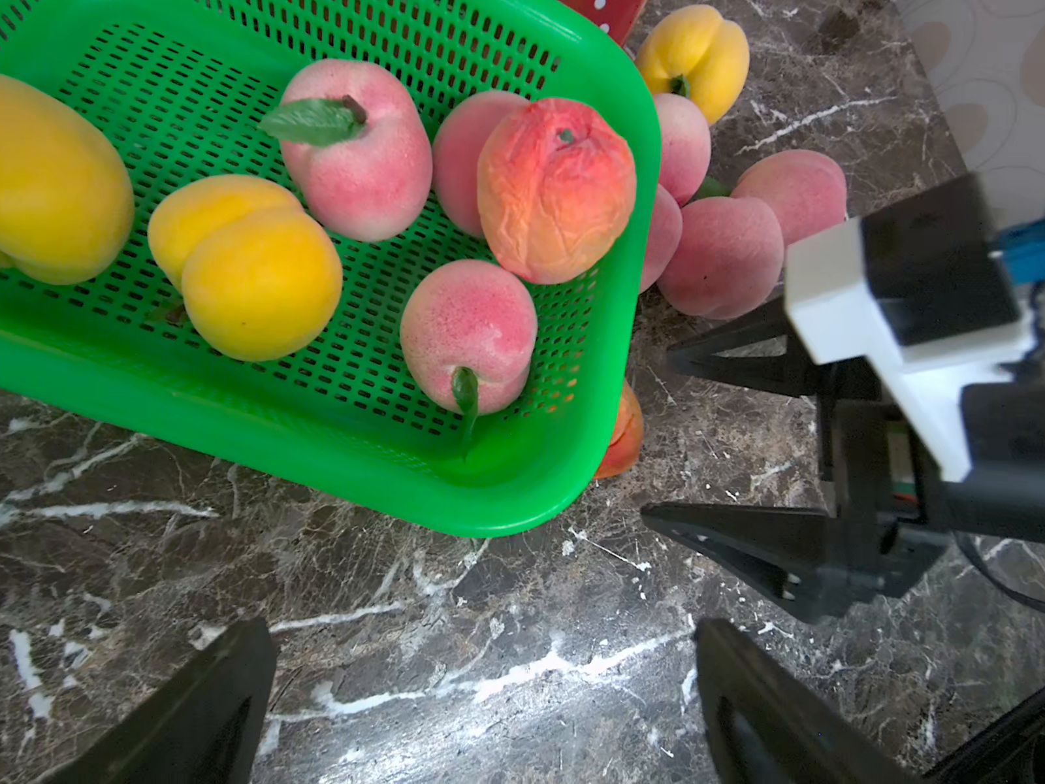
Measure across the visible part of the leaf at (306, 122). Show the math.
True size ~ 4.9 cm
Opposite edges: (258, 126), (365, 119)
Apparent size = sqrt((365 - 258)**2 + (126 - 119)**2) = 107 px
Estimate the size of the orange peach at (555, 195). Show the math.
True size ~ 7.2 cm
Opposite edges: (493, 132), (608, 248)
Apparent size = sqrt((608 - 493)**2 + (248 - 132)**2) = 163 px
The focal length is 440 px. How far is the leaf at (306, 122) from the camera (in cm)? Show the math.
Depth = focal length * true size / apparent size = 440 * 4.9 / 107 = 20.1 cm
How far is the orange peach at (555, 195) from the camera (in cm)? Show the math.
Depth = focal length * true size / apparent size = 440 * 7.2 / 163 = 19.4 cm
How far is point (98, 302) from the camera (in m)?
0.233
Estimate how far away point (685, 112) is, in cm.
29.2
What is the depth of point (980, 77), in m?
0.531
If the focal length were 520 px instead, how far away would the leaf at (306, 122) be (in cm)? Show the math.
Depth = focal length * true size / apparent size = 520 * 4.9 / 107 = 23.8 cm
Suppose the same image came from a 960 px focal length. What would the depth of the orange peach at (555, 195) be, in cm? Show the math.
Depth = focal length * true size / apparent size = 960 * 7.2 / 163 = 42.4 cm
